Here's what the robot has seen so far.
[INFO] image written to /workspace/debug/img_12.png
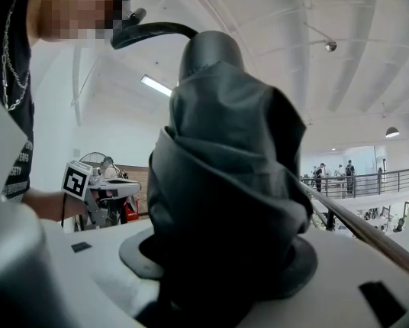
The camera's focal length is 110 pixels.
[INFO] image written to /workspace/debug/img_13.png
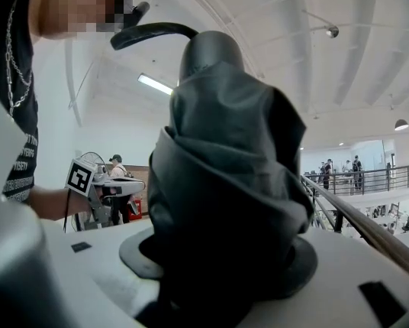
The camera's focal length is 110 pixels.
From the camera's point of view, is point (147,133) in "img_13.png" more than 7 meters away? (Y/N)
N.
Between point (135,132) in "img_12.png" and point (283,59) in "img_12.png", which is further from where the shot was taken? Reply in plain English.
The farther one is point (135,132) in "img_12.png".
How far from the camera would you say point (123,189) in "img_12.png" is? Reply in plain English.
Its depth is about 0.27 meters.
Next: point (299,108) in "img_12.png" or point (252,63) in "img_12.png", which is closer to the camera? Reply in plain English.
It's point (252,63) in "img_12.png".
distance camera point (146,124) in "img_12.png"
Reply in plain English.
It's roughly 2.80 meters from the lens.
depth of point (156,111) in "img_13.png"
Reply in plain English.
Its depth is about 2.93 meters.
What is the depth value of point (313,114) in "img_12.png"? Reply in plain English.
That's 2.85 meters.
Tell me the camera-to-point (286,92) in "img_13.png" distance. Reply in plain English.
2.38 meters or so.
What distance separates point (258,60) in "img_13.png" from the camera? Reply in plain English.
It's roughly 1.59 meters from the lens.
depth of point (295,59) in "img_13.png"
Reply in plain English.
That's 1.34 meters.
